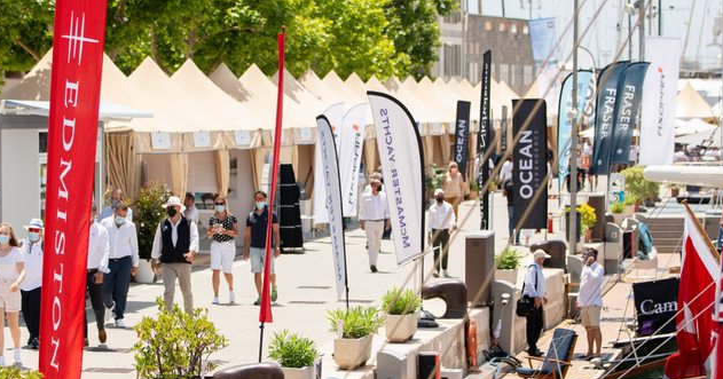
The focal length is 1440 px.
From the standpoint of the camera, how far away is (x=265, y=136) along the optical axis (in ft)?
108

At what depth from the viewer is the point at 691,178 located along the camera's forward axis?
694 inches

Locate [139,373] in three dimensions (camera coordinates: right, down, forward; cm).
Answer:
(-183, 152, 1187)

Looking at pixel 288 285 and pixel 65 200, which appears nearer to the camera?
pixel 65 200

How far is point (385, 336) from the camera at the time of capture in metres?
18.7

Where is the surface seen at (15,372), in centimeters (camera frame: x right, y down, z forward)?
(-230, 122, 956)

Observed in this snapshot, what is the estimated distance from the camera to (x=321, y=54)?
52.4m

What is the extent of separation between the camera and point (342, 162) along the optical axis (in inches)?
1144

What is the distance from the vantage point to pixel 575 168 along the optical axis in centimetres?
3026

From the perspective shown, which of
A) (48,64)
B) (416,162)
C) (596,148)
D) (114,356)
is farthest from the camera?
(596,148)

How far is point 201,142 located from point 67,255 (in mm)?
18621

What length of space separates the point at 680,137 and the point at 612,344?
3872 cm

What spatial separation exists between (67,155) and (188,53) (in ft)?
111

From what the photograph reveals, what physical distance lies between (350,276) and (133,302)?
20.2ft

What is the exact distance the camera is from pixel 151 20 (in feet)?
120

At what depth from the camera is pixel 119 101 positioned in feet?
85.4

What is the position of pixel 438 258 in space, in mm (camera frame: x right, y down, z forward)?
(453, 406, 8490)

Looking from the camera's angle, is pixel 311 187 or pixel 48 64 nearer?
pixel 48 64

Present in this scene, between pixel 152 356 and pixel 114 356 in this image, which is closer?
pixel 152 356

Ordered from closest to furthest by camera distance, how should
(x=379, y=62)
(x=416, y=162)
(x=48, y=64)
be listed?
(x=416, y=162), (x=48, y=64), (x=379, y=62)

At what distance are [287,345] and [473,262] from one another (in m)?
8.52

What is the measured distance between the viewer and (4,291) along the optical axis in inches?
634

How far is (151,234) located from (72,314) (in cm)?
1528
